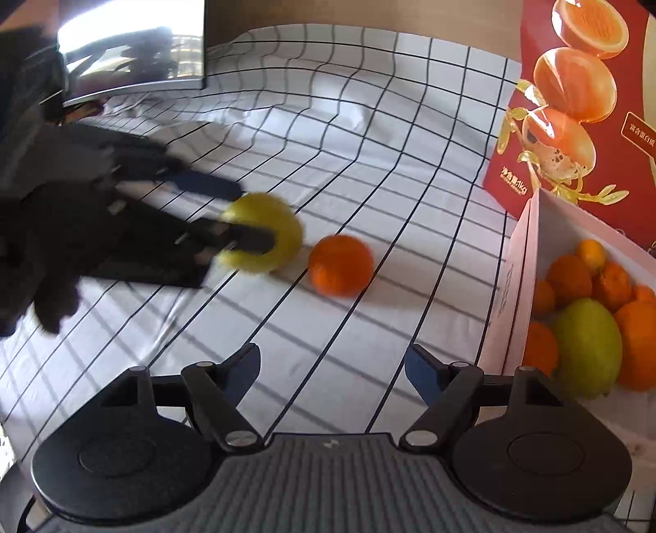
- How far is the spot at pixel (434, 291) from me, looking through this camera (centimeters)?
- 22.2 centimeters
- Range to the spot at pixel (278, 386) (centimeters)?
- 17.3 centimeters
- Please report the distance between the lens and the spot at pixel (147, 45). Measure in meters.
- 0.316 meters
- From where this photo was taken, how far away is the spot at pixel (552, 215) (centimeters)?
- 21.7 centimeters
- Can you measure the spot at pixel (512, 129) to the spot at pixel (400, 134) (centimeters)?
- 13.2 centimeters
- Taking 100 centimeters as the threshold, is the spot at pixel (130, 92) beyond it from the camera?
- nope
